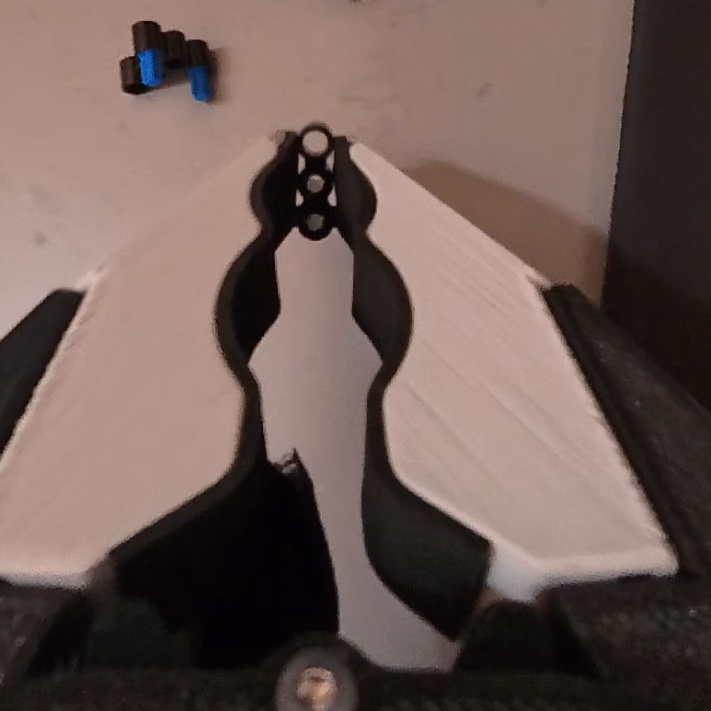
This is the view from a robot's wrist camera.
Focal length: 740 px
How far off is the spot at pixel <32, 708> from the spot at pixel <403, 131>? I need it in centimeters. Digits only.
15.1
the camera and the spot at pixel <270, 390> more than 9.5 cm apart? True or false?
True.
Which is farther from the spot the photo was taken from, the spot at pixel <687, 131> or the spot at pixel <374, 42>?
spot at pixel <374, 42>
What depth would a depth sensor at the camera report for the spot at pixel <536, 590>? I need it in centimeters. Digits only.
6.8
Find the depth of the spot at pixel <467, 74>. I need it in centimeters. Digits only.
17.6
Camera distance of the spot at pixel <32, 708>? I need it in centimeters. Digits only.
5.5
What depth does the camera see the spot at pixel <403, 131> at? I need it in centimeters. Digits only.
17.8
